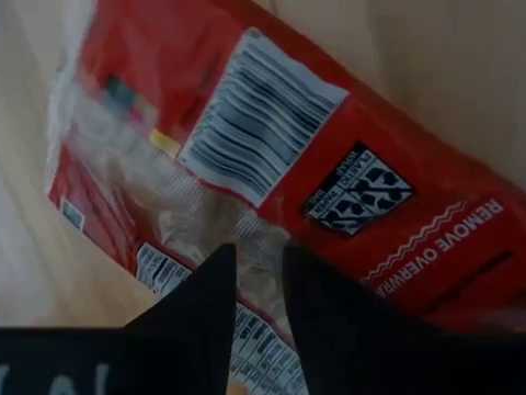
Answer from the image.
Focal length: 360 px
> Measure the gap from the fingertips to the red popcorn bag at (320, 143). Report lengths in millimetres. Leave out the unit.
47
